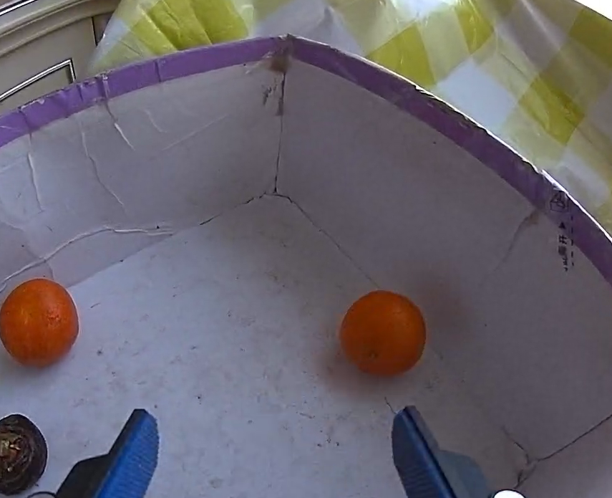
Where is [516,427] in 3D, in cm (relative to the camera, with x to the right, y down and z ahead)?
(11.0, 8.7, 19.5)

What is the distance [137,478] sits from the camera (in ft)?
0.29

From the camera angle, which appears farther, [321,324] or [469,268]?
[321,324]

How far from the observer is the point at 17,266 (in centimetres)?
20.9

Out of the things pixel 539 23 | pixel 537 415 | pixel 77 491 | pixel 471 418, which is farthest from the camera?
pixel 539 23

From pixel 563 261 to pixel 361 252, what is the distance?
12.6 cm

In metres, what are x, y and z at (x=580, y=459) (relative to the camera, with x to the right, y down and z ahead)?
(0.114, 0.080, 0.139)

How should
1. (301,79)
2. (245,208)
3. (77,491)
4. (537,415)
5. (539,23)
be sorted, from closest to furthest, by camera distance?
(77,491)
(537,415)
(301,79)
(245,208)
(539,23)

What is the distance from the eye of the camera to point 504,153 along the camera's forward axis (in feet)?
0.56

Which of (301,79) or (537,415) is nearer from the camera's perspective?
(537,415)

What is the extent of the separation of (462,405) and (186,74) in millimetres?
222

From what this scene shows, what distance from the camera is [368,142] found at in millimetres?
223

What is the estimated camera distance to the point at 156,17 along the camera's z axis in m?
0.20

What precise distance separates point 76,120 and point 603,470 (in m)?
0.27

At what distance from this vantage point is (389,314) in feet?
0.69

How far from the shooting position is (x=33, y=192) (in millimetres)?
194

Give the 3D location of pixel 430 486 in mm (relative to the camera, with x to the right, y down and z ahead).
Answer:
(27, 48, 80)

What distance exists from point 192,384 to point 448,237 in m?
0.15

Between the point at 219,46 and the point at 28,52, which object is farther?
the point at 28,52

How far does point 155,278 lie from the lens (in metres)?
0.25

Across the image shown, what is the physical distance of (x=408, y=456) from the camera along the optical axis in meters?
0.10

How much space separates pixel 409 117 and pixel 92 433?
0.706 ft

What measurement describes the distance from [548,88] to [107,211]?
0.38 metres
